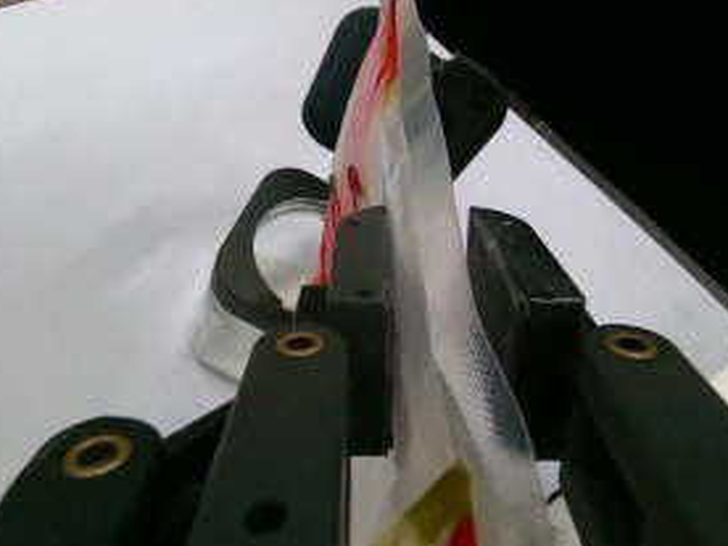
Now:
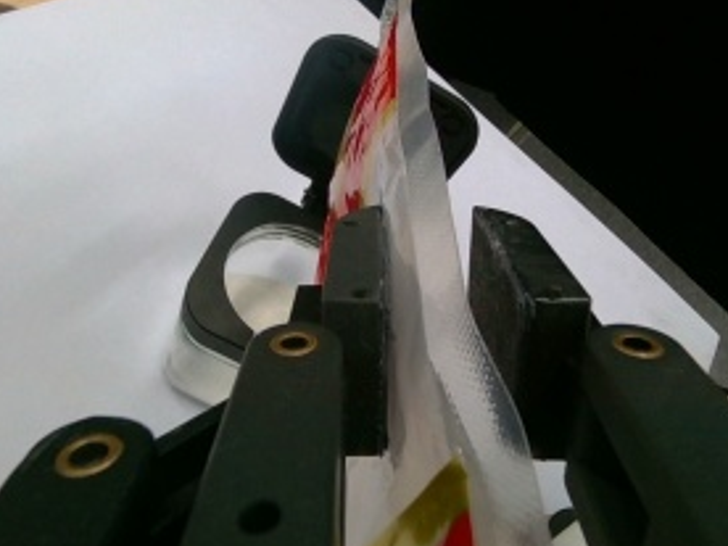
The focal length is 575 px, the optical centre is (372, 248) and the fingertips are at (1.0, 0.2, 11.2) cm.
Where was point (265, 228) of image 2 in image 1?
[293, 202]
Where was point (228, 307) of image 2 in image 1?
[257, 276]
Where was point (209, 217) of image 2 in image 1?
[238, 192]
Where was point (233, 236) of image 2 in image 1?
[262, 209]
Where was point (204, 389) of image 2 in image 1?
[230, 361]
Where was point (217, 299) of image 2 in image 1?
[246, 268]
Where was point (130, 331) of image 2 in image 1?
[157, 305]
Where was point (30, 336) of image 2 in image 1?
[60, 309]
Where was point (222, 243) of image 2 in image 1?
[251, 216]
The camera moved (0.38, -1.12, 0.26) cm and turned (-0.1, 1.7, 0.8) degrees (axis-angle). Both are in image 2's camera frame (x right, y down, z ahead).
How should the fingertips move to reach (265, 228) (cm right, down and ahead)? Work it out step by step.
Match in image 1: (293, 202)
Lens distortion: small
Corrected for the turn = (293, 202) rotated by (0.1, -1.7, -0.8) degrees = (275, 202)
Parallax in y = 202 - 228 = -26 px
Pixels from centre = 202 - 248 = -46 px
Depth = (focal length × move down - pixels from centre × move ahead) / parallax = (575 × (-1.12) - (-46) × 0.26) / (-26) = (-644 - (-11.96)) / (-26) = -632.04 / (-26) = 24.3 cm
Right of the camera = (x - centre x) × depth / focal length = (265 - 372) × 24.3 / 575 = -4.5 cm
Down from the camera = (y - centre y) × depth / focal length = (228 - 248) × 24.3 / 575 = -0.8 cm
Offset = (right, down, depth) - fingertips = (-4.5, -0.8, 24.3) - (1.0, 0.2, 11.2) = (-5.5, -1.0, 13.1) cm
Would the fingertips close on that exact spot? no
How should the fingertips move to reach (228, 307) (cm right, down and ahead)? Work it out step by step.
Match in image 1: (257, 276)
Lens distortion: small
Corrected for the turn = (257, 276) rotated by (0.1, -1.7, -0.8) degrees = (240, 277)
Parallax in y = 277 - 307 = -30 px
Pixels from centre = 277 - 248 = 29 px
Depth = (focal length × move down - pixels from centre × move ahead) / parallax = (575 × (-1.12) - 29 × 0.26) / (-30) = (-644 - 7.54) / (-30) = -651.54 / (-30) = 21.7 cm
Right of the camera = (x - centre x) × depth / focal length = (228 - 372) × 21.7 / 575 = -5.4 cm
Down from the camera = (y - centre y) × depth / focal length = (307 - 248) × 21.7 / 575 = 2.2 cm
Offset = (right, down, depth) - fingertips = (-5.4, 2.2, 21.7) - (1.0, 0.2, 11.2) = (-6.4, 2.0, 10.5) cm
Would the fingertips close on that exact spot? no
